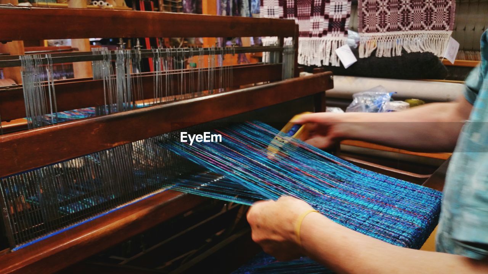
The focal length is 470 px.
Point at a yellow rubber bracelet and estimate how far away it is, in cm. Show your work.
Position in the image: (300, 223)
Edges: (296, 241), (307, 210)
Size in the image = sqrt((307 - 296)^2 + (241 - 210)^2) = 33 px
Actual size ≈ 5.0 cm
Distance = focal length * actual size / size in the image = 470 * 5.0 / 33 = 71.2 cm
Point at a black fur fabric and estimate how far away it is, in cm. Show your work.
Position in the image: (394, 67)
Edges: (306, 69), (444, 66)
Size in the image = sqrt((444 - 306)^2 + (69 - 66)^2) = 138 px
Actual size ≈ 49.6 cm
Distance = focal length * actual size / size in the image = 470 * 49.6 / 138 = 168.9 cm
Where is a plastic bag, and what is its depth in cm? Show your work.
Position in the image: (370, 100)
Edges: (346, 109), (394, 93)
Size in the image = sqrt((394 - 346)^2 + (109 - 93)^2) = 51 px
Actual size ≈ 17.9 cm
Distance = focal length * actual size / size in the image = 470 * 17.9 / 51 = 165.0 cm
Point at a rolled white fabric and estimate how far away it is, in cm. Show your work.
Position in the image: (397, 86)
Edges: (327, 90), (463, 91)
Size in the image = sqrt((463 - 327)^2 + (91 - 90)^2) = 136 px
Actual size ≈ 49.0 cm
Distance = focal length * actual size / size in the image = 470 * 49.0 / 136 = 169.3 cm
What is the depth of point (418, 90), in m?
1.676
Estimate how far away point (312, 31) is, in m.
1.775
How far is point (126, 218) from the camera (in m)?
0.849
